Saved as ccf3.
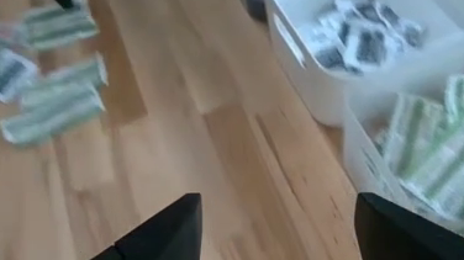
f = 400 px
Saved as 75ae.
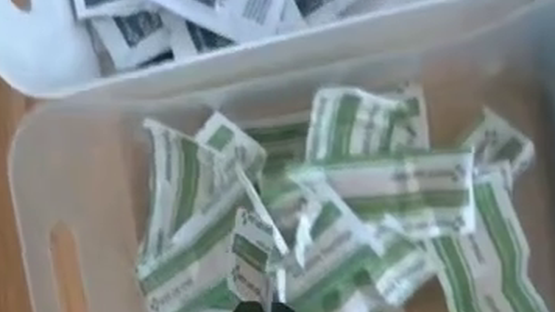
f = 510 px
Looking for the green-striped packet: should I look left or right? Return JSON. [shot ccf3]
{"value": "left"}
